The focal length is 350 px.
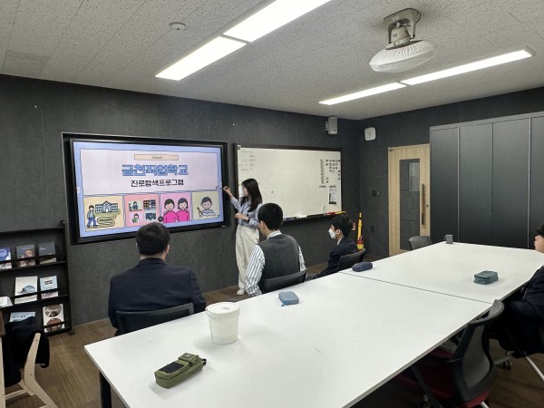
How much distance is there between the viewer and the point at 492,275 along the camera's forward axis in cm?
232

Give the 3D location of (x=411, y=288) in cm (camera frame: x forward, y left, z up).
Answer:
(224, -89, -54)

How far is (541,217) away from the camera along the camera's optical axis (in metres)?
3.84

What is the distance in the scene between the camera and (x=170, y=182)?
167 inches

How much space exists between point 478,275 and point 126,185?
3.50 metres

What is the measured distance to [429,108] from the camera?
5.59 m

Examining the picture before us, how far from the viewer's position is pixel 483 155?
4.25 metres

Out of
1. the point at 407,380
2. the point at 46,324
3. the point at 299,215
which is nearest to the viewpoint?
the point at 407,380

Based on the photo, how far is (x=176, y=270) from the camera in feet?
6.19

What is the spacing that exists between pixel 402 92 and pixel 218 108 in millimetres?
2416

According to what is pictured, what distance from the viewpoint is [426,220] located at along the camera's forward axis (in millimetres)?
5727

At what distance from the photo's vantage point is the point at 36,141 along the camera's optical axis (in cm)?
344

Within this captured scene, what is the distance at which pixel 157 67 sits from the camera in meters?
3.18

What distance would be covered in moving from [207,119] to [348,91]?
1.85 m

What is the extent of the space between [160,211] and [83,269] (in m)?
1.02

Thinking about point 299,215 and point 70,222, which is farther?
point 299,215

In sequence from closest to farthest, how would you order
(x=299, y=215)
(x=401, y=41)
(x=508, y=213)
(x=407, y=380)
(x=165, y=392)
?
(x=165, y=392) → (x=407, y=380) → (x=401, y=41) → (x=508, y=213) → (x=299, y=215)

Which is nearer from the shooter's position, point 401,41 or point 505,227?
point 401,41

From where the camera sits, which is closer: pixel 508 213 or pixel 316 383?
pixel 316 383

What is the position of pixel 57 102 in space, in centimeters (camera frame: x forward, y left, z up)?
(353, 218, 104)

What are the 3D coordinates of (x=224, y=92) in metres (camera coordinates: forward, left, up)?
(4.16, 0.57, 1.33)

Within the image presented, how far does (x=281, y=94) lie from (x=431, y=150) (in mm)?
2158

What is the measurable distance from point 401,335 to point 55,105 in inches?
147
